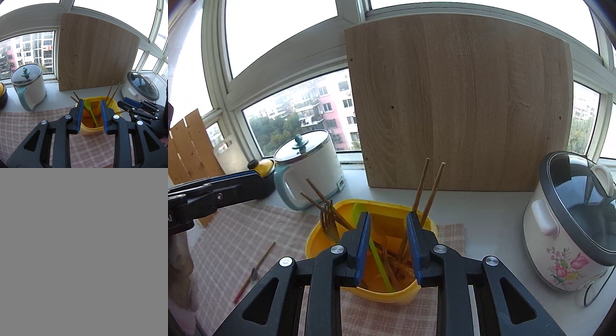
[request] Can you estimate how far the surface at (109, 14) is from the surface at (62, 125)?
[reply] 59.9 cm
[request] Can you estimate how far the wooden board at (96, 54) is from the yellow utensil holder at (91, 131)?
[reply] 36.0 cm
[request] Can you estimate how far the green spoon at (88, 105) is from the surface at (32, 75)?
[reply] 26.5 cm
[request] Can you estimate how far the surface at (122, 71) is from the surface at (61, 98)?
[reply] 46.2 cm
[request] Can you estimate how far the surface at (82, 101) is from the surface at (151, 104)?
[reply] 18.6 cm
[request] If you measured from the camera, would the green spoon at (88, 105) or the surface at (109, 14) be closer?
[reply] The green spoon at (88, 105)
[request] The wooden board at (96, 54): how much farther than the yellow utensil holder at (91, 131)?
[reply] 21.3 cm
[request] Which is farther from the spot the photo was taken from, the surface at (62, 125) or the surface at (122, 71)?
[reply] The surface at (122, 71)
